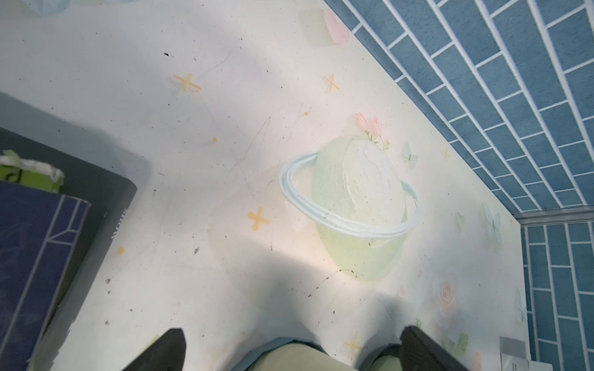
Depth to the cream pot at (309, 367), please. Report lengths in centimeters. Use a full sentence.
The distance between the lens and the cream pot at (309, 367) is 15.3 centimeters.
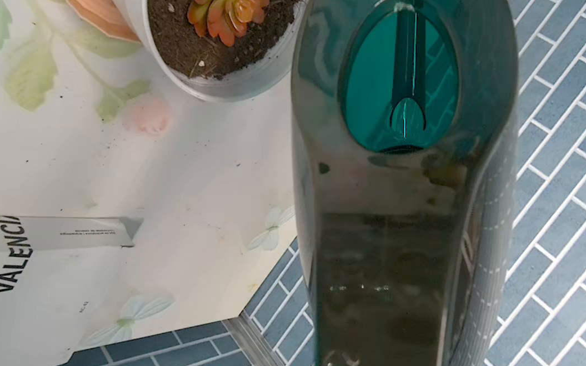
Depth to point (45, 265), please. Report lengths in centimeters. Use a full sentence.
The distance between the lens and point (45, 265) is 38.3 centimeters.
